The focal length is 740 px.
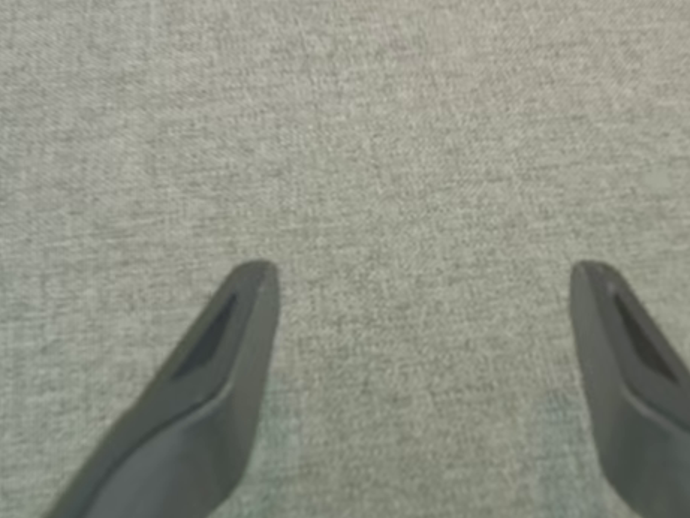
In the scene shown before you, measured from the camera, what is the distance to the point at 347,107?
0.474 feet

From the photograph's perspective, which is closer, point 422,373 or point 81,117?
point 422,373

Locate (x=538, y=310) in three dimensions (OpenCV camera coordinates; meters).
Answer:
(0.033, 0.009, 0.124)

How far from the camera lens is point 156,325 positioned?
124 mm

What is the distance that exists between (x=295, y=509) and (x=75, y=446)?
1.38 inches

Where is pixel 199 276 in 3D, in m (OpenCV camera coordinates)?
(-0.025, 0.003, 0.128)

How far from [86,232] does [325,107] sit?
0.050 metres

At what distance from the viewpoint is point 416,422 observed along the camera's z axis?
4.56 inches

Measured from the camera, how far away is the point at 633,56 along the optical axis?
0.493 ft

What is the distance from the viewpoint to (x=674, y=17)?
156mm

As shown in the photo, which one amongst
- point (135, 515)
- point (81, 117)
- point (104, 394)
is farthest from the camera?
point (81, 117)

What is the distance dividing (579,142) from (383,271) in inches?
1.89

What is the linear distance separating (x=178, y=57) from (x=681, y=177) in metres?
0.103

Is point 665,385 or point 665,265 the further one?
point 665,265

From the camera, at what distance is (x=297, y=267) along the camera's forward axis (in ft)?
0.420

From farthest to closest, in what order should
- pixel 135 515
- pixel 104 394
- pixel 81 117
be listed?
pixel 81 117 → pixel 104 394 → pixel 135 515

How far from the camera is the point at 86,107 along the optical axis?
5.70 inches

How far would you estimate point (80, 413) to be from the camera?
0.385ft

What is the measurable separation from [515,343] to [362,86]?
0.200 ft

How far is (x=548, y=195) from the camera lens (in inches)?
5.30

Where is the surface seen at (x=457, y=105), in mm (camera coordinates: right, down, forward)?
(23, -31, 144)

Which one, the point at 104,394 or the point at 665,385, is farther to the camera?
the point at 104,394
